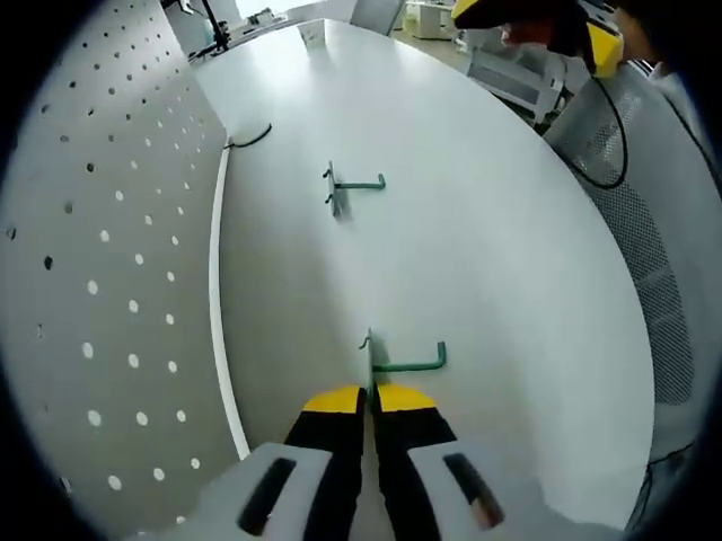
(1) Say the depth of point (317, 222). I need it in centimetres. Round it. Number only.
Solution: 17
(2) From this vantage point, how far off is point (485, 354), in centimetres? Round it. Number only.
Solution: 12
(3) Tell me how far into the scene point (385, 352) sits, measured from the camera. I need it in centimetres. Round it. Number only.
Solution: 13
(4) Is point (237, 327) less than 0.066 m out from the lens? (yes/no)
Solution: no
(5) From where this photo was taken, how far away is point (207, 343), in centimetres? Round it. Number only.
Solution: 12
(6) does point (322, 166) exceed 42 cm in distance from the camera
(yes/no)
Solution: no
